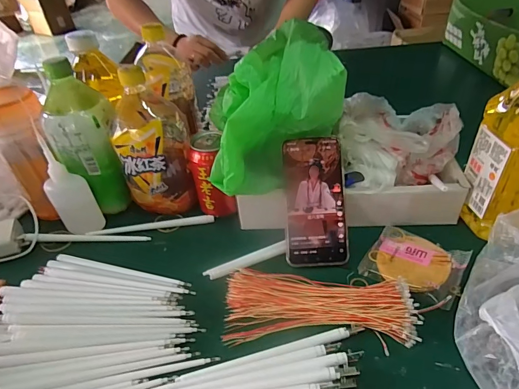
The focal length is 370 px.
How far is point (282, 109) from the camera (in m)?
0.40
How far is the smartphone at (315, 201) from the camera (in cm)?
46.7
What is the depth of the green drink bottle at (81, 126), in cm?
50.4
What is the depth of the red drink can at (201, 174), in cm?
53.1
